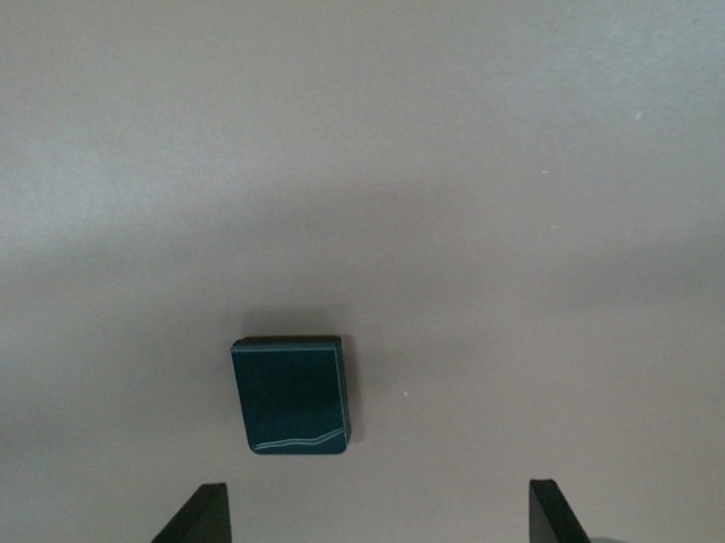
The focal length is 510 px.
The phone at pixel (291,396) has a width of 3 inches.
